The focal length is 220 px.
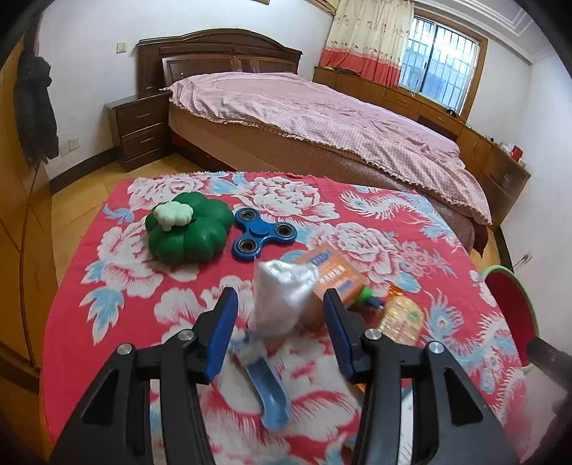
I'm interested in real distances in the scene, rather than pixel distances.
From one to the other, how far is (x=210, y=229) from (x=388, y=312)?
0.574 ft

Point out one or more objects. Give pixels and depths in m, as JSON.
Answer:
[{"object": "orange carton", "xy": [333, 274], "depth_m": 0.155}, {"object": "blue wrapper", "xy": [270, 393], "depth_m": 0.125}, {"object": "nightstand", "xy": [138, 129], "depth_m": 1.118}, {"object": "bed", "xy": [322, 118], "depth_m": 0.849}, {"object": "green clover-shaped toy", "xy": [188, 229], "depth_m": 0.189}, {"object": "crumpled white plastic bag", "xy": [282, 300], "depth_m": 0.114}]

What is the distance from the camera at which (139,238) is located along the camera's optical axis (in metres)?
0.204

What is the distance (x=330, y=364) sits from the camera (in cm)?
14.7

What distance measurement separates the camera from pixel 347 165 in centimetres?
73.4

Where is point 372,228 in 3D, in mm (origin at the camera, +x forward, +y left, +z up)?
(276, -118, 11)

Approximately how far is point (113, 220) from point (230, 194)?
6.36 inches

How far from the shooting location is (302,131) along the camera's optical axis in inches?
31.89

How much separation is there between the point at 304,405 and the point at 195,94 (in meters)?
1.536

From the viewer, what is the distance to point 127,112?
0.985 meters

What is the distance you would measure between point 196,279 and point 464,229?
818mm

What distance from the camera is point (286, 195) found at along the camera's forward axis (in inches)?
11.72

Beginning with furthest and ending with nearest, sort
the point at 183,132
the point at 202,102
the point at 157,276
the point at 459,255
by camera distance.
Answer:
the point at 183,132 → the point at 202,102 → the point at 459,255 → the point at 157,276

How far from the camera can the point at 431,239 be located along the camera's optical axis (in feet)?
0.930

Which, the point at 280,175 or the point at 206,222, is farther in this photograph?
the point at 280,175

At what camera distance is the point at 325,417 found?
0.116 metres

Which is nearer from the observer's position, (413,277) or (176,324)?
(176,324)

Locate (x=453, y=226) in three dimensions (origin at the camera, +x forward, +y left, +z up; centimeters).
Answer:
(59.1, -58.6, 3.6)
